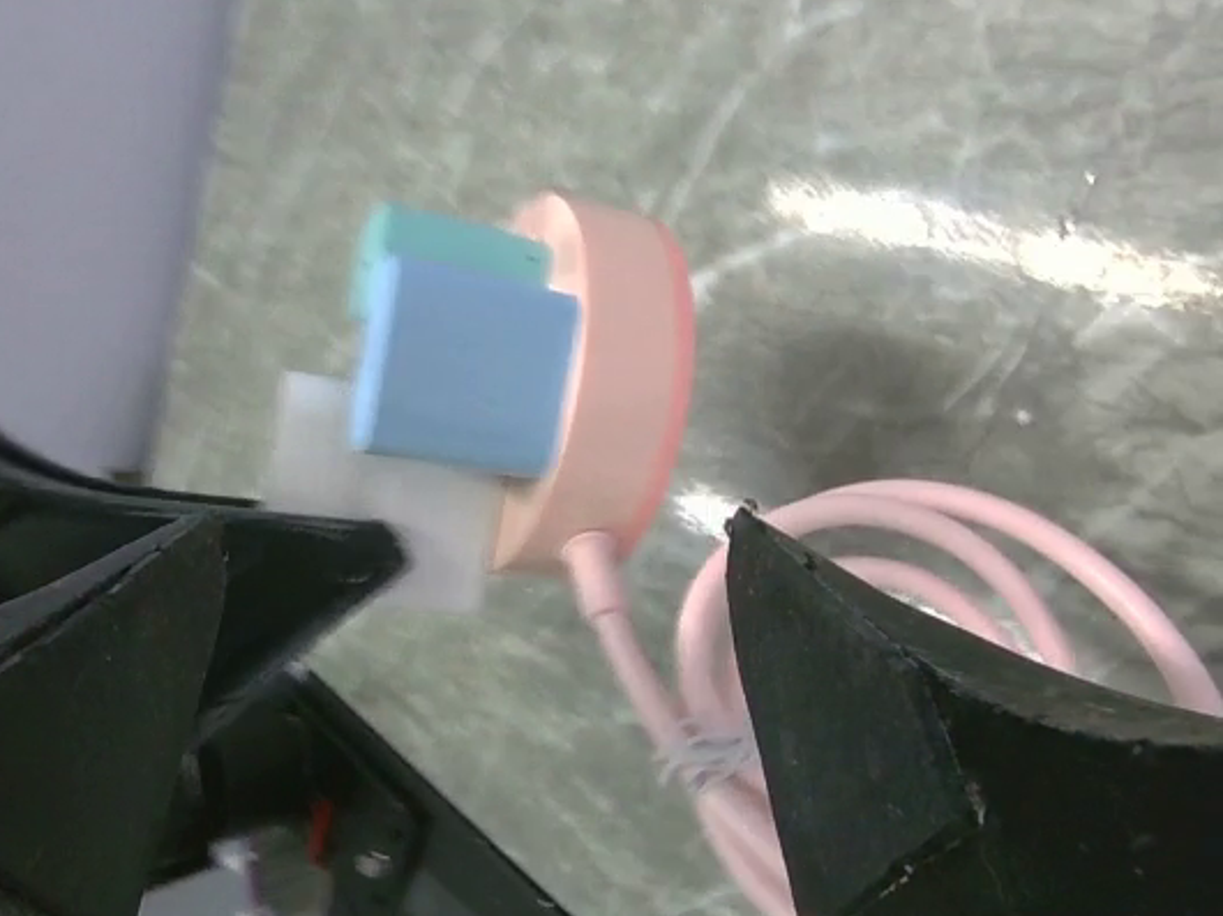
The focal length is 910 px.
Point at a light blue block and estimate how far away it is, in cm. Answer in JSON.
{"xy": [467, 351], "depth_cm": 18.6}
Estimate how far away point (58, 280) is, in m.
0.610
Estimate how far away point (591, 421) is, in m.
0.193
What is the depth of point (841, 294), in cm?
30.5
